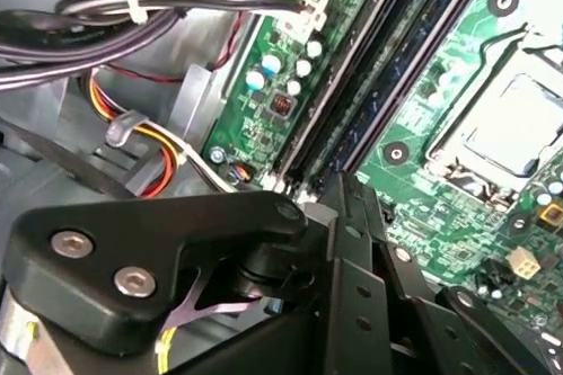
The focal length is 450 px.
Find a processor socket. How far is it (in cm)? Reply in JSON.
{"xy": [524, 107], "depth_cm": 19.2}
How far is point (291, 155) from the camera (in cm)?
19.5
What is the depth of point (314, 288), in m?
0.109
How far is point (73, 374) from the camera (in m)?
0.067
